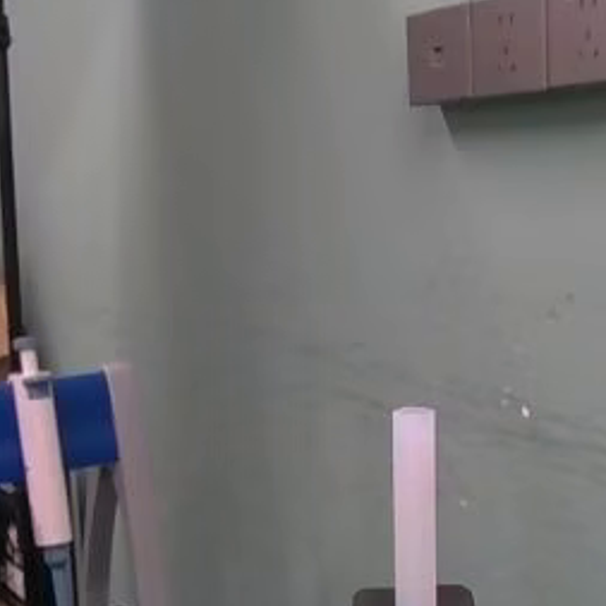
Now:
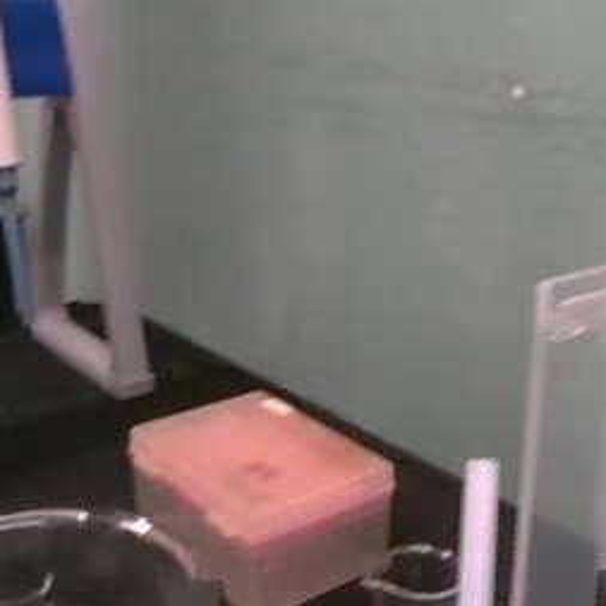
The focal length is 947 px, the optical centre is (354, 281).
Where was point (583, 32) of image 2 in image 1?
[579, 368]
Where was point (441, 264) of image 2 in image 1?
[462, 561]
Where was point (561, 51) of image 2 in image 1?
[561, 382]
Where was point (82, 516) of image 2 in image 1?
out of view
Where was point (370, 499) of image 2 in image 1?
out of view
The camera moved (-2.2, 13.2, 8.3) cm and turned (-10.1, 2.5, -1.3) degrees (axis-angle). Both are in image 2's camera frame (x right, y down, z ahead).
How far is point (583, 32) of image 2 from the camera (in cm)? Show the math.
In image 1: (579, 368)
Lens distortion: small
With the camera's turn undone = (579, 368) rotated by (10.1, -2.5, 1.3) degrees = (535, 205)
Parallax in y = 205 - 32 = 173 px
Pixels from centre = 205 - 281 = -76 px
Depth = (focal length * move down - pixels from centre * move ahead) / parallax = (947 * 13.2 - (-76) * 8.3) / 173 = (12500.4 - (-630.8)) / 173 = 13131.2 / 173 = 75.9 cm
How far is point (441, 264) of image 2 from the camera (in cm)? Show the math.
In image 1: (462, 561)
Lens distortion: small
With the camera's turn undone = (462, 561) rotated by (10.1, -2.5, 1.3) degrees = (413, 388)
Parallax in y = 388 - 264 = 124 px
Pixels from centre = 388 - 281 = 107 px
Depth = (focal length * move down - pixels from centre * move ahead) / parallax = (947 * 13.2 - 107 * 8.3) / 124 = (12500.4 - 888.1) / 124 = 11612.3 / 124 = 93.6 cm
